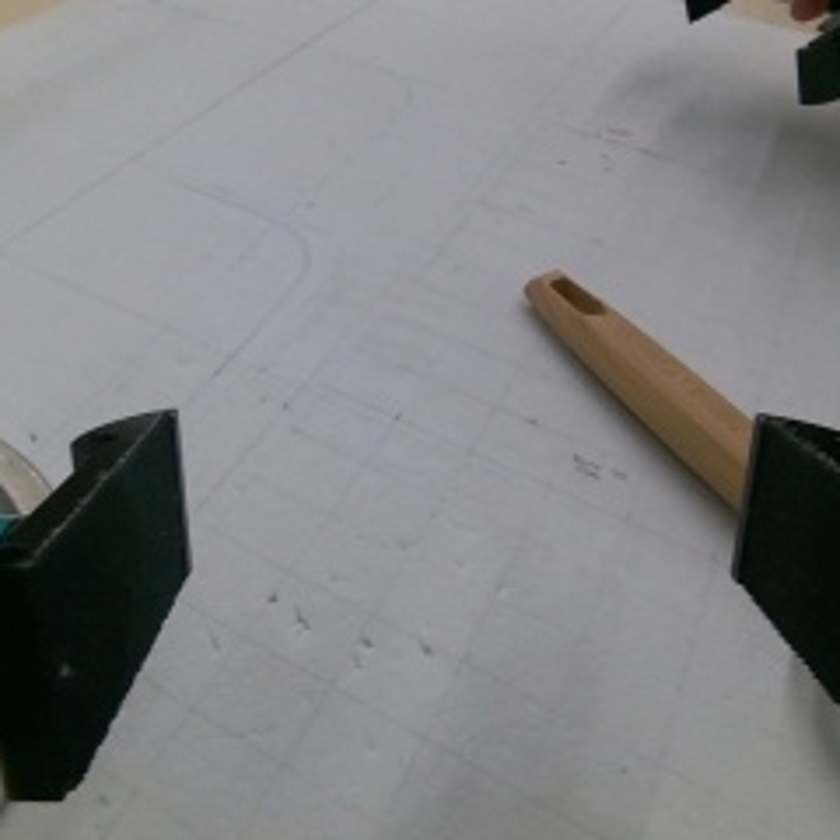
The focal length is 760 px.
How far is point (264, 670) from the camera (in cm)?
16.8
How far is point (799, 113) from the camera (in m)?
0.388
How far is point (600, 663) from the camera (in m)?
0.175
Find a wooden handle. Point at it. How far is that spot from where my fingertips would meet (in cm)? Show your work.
Where the fingertips would meet: at (457, 463), depth ≈ 11.2 cm
Wooden handle: at (663, 393), depth ≈ 21.4 cm
Ahead = object depth − fingertip depth = 21.4 − 11.2 = 10.2 cm
Right of the fingertips ≈ 6.8 cm
Down from the fingertips ≈ -1.4 cm
Total distance = √(ahead² + right² + down²) = √(10.2² + 6.8² + (-1.4)²) = 12.3 cm
